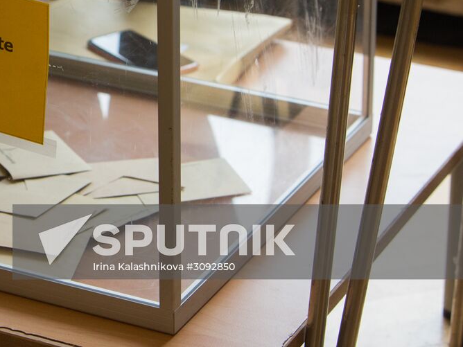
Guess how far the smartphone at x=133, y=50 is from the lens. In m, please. 1.92
